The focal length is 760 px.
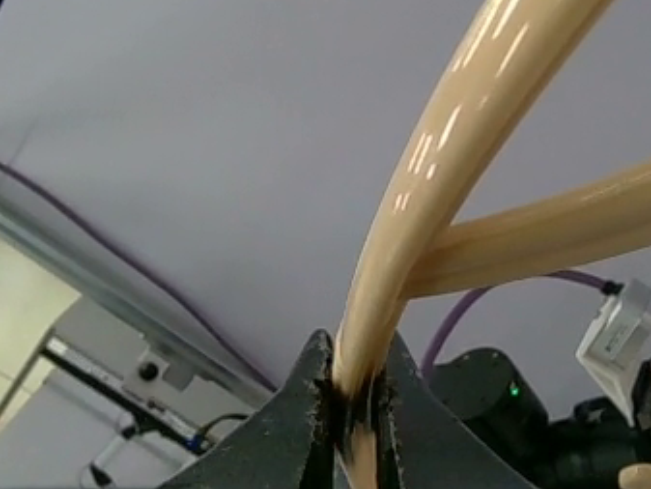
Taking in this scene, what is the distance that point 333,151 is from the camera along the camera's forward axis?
80.8cm

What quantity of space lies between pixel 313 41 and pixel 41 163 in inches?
13.78

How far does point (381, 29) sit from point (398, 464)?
0.706 m

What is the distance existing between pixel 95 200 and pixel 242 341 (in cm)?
23.9

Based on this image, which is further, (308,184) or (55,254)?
(55,254)

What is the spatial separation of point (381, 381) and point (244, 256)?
0.781 m

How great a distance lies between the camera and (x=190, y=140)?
833 mm

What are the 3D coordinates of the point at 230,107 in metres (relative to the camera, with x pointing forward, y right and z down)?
(0.809, -0.099, -0.145)

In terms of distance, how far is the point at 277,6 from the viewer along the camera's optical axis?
75.3 centimetres

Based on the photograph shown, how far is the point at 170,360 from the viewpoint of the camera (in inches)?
36.04

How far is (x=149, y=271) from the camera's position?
0.915 meters

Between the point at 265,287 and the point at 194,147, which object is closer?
the point at 194,147

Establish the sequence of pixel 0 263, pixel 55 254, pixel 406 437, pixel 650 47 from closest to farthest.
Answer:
1. pixel 406 437
2. pixel 650 47
3. pixel 55 254
4. pixel 0 263

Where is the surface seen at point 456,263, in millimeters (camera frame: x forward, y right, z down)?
(103, 18, 3)

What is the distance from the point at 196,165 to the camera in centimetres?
84.5

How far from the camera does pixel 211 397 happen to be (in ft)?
3.075

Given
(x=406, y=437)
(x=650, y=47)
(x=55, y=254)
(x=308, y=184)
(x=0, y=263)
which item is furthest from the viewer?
(x=0, y=263)

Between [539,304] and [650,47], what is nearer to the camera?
[650,47]

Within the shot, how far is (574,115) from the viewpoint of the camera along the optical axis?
74.5 cm

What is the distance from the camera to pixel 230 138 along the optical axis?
823mm

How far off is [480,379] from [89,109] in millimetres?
567

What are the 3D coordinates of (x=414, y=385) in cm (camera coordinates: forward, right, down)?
(10.7, 1.3, 2.0)

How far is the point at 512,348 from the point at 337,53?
0.393m
